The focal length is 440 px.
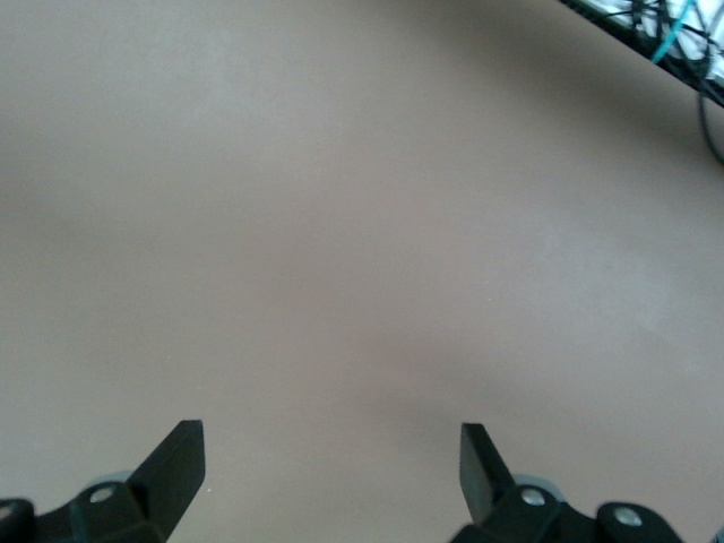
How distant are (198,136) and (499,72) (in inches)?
15.06

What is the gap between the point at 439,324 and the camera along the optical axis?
1.936ft

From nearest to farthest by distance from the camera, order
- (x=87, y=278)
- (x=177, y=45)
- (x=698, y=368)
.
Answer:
(x=177, y=45) → (x=87, y=278) → (x=698, y=368)

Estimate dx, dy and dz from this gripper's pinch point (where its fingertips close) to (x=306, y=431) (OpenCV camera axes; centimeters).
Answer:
(-7.1, 16.1, 44.6)

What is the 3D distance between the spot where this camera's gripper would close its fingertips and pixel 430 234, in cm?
43.3

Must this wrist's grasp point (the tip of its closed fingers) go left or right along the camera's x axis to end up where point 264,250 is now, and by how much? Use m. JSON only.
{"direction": "left", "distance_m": 0.120}

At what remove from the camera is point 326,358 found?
1.948ft

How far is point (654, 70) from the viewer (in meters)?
0.542

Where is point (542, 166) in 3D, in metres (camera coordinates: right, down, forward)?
(0.228, -0.137, 0.560)

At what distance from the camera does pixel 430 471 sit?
62.4 centimetres

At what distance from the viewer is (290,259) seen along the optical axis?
1.876ft

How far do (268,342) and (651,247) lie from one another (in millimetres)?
527

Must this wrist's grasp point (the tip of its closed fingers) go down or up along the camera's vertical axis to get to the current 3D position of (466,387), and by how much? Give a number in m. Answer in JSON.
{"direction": "down", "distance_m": 0.098}

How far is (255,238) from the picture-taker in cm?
56.6

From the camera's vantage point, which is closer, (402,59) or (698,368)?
(402,59)

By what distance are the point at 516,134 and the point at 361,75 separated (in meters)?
0.208

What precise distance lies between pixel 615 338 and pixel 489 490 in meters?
0.580

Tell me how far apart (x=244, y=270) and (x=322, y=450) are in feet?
0.901

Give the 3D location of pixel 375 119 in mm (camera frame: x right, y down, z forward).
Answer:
(13, -192, 546)

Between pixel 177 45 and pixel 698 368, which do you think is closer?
pixel 177 45

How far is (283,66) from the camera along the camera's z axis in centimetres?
53.3

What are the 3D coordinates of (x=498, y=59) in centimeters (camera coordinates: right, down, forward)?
(16.5, -26.4, 53.7)

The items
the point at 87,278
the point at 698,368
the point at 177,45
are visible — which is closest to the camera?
the point at 177,45

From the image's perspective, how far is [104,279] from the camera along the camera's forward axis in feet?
1.866

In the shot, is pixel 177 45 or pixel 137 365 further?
pixel 137 365

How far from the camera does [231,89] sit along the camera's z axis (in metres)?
0.535

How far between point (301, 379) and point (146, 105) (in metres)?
0.401
